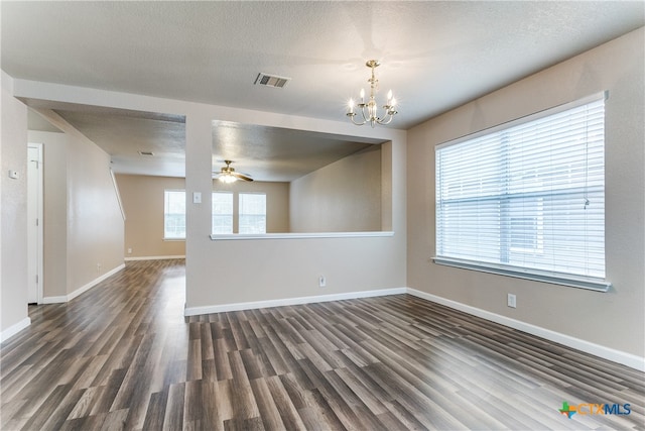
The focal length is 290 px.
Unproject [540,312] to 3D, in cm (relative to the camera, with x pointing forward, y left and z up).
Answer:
(278, -206, -91)

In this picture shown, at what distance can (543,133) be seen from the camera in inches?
110

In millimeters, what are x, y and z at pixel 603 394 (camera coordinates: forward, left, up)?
(1860, -1776, -1129)

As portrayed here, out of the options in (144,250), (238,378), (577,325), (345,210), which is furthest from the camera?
(144,250)

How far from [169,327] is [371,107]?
2.98 meters

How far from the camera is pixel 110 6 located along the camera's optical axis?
1907 millimetres

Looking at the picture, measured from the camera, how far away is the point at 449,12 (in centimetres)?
197

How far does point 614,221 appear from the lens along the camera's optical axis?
2297mm

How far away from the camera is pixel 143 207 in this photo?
8695 mm

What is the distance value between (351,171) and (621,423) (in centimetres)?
525

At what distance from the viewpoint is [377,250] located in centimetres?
443

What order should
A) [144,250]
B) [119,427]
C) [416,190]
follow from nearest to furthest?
[119,427]
[416,190]
[144,250]

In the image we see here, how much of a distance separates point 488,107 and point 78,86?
4.37 metres

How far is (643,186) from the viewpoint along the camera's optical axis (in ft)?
7.07

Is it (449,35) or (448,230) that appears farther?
(448,230)

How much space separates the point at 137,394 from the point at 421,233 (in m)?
3.67

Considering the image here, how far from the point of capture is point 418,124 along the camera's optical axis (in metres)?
4.28

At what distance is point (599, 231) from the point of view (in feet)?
7.85

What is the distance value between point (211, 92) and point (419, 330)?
3.34 metres

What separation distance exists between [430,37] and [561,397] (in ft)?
8.51

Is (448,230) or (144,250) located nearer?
(448,230)

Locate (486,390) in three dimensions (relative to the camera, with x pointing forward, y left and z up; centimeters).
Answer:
(191, -106, -113)
